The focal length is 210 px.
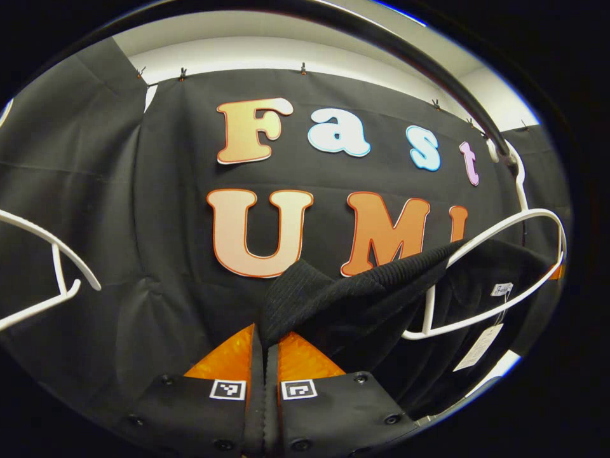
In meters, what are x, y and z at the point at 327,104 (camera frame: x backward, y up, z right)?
(-0.727, 0.609, 0.130)

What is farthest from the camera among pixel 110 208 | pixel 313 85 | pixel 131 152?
pixel 313 85

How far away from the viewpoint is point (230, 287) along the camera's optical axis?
0.684 metres

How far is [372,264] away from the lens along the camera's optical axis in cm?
73.5

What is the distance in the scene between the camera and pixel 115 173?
1.483ft

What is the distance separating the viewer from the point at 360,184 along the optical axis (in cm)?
72.8

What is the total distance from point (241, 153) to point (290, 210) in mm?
301

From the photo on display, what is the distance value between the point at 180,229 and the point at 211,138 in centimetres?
42.6

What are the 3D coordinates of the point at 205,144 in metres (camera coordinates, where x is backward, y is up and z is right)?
(-0.656, 0.381, -0.368)

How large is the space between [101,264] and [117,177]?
1.172 ft

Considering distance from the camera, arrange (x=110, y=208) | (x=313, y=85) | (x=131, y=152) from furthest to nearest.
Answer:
(x=313, y=85), (x=131, y=152), (x=110, y=208)

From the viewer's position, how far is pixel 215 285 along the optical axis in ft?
2.214

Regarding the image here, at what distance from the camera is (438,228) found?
781mm

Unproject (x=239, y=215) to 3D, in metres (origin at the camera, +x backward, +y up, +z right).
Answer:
(-0.674, 0.055, -0.223)

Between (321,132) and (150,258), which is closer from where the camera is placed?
(150,258)

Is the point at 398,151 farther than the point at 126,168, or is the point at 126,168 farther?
the point at 398,151

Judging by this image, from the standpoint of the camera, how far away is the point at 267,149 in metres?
0.683

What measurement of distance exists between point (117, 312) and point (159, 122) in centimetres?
89.7

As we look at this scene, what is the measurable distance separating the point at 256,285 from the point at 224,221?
0.285m

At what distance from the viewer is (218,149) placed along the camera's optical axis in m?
0.662

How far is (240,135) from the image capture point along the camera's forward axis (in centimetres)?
66.9

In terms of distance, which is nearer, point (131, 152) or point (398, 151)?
point (131, 152)

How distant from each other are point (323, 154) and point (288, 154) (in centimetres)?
12.9
